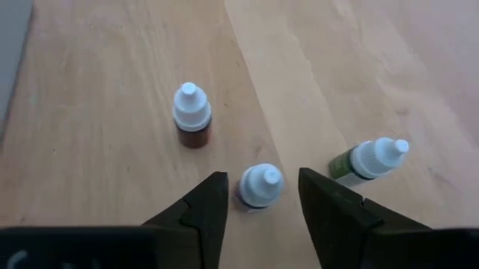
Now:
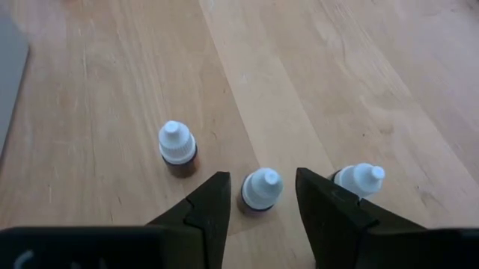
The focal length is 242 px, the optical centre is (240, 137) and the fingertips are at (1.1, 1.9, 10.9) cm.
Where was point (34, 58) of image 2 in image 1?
[37, 21]
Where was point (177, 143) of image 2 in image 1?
[193, 107]
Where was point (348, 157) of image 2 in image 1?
[362, 135]
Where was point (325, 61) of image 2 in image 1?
[341, 37]
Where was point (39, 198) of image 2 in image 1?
[43, 164]
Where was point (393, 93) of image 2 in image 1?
[409, 73]
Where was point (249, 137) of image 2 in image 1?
[262, 111]
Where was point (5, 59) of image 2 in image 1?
[7, 18]
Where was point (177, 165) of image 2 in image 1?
[191, 133]
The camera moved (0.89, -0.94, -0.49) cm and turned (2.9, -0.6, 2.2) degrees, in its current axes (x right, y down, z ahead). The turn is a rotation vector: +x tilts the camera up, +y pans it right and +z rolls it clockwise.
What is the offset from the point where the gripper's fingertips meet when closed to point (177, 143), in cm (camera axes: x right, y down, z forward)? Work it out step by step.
In image 1: (193, 107)
Lens distortion: small
Without the rotation = (193, 107) rotated by (-2.9, 0.6, -2.2) degrees = (195, 121)
Parallax in y = 121 - 143 = -22 px
Pixels from centre = 121 - 137 = -16 px
Depth = (focal length * move down - pixels from centre * move ahead) / parallax = (242 * (-0.94) - (-16) * (-0.49)) / (-22) = (-227.48 - 7.84) / (-22) = -235.32 / (-22) = 10.7 cm
Right of the camera = (x - centre x) * depth / focal length = (177 - 240) * 10.7 / 242 = -2.8 cm
Down from the camera = (y - centre y) * depth / focal length = (143 - 137) * 10.7 / 242 = 0.3 cm
From the fingertips = (right, down, depth) - fingertips = (-2.8, 0.3, 10.7) - (1.1, 1.9, 10.9) = (-3.9, -1.6, -0.2) cm
Is that point where the fingertips would close? maybe
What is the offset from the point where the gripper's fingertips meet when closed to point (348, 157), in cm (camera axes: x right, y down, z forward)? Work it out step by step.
In image 1: (362, 135)
Lens distortion: small
Without the rotation = (362, 135) rotated by (-2.9, 0.6, -2.2) degrees = (365, 143)
Parallax in x = 365 - 348 = 17 px
Pixels from centre = 365 - 240 = 125 px
Depth = (focal length * move right - pixels from centre * move ahead) / parallax = (242 * 0.89 - 125 * (-0.49)) / 17 = (215.38 - (-61.25)) / 17 = 276.63 / 17 = 16.3 cm
Right of the camera = (x - centre x) * depth / focal length = (348 - 240) * 16.3 / 242 = 7.3 cm
Down from the camera = (y - centre y) * depth / focal length = (157 - 137) * 16.3 / 242 = 1.3 cm
From the fingertips = (right, down, depth) - fingertips = (7.3, 1.3, 16.3) - (1.1, 1.9, 10.9) = (6.2, -0.6, 5.4) cm
Is that point where the fingertips would close? no
